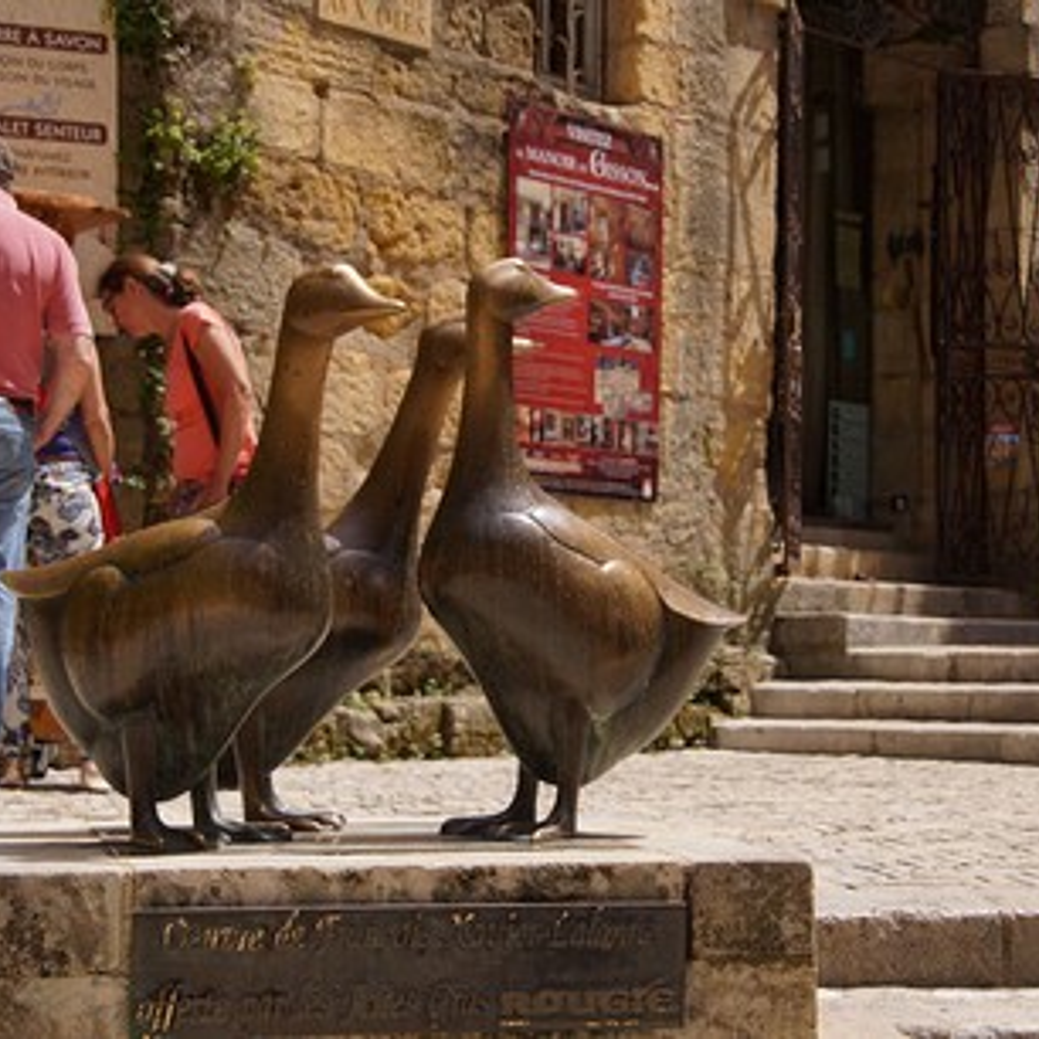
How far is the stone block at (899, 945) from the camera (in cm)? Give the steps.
Opposite edges: (815, 940), (1004, 938)
Physical size ~ 36.9 cm
Size in the image = sqrt((1004 - 815)**2 + (940 - 938)**2) = 189 px
Focal length ~ 2400 px
Depth = focal length * physical size / size in the image = 2400 * 36.9 / 189 = 468.6 cm
